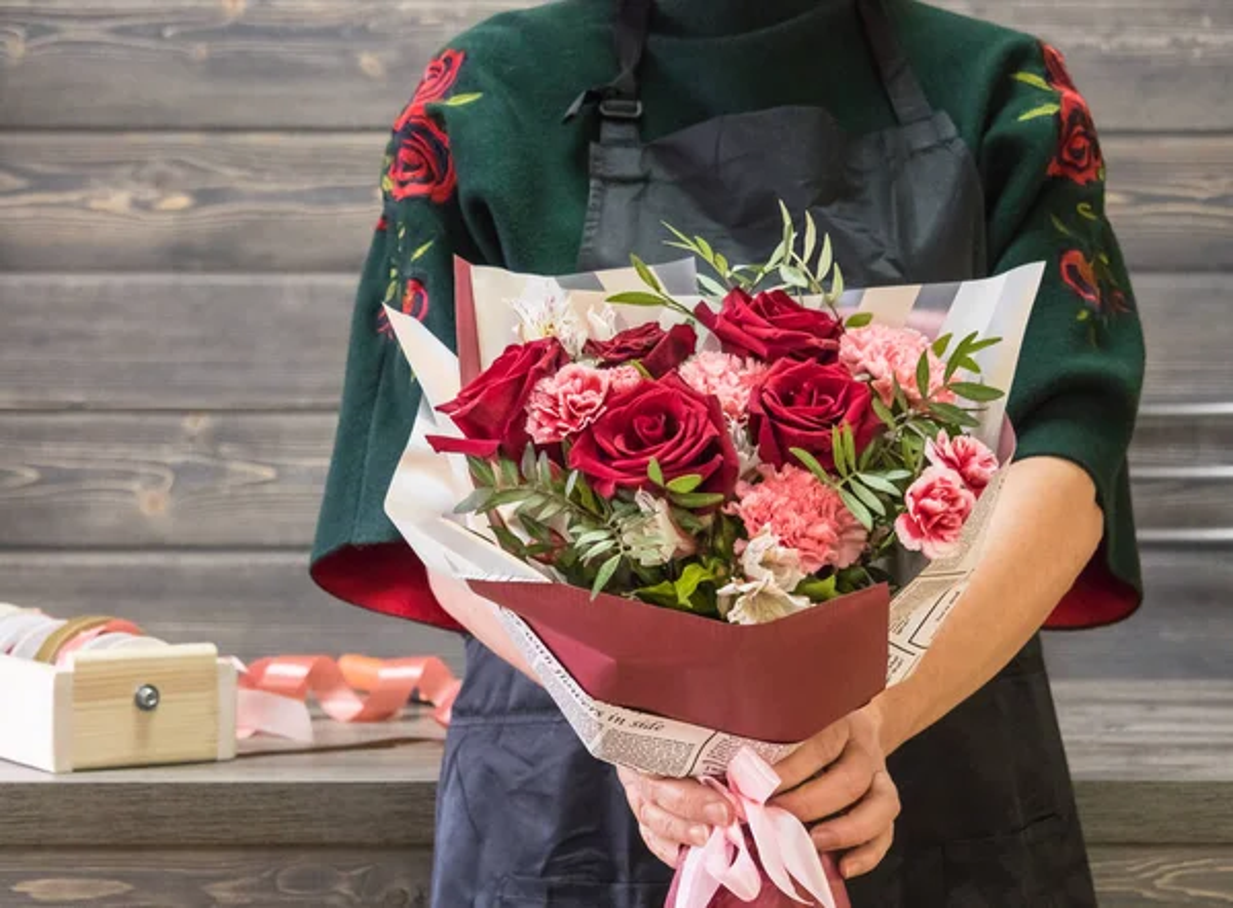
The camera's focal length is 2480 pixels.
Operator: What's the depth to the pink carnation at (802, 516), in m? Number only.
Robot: 1.35
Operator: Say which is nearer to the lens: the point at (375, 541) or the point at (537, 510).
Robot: point at (537, 510)
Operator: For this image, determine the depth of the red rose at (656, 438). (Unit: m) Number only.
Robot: 1.36
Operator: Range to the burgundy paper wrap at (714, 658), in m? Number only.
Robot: 1.35
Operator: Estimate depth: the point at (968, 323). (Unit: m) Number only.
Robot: 1.52
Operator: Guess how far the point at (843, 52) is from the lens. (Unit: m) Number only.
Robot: 1.89
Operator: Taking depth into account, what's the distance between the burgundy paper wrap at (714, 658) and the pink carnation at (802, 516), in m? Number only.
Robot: 0.09
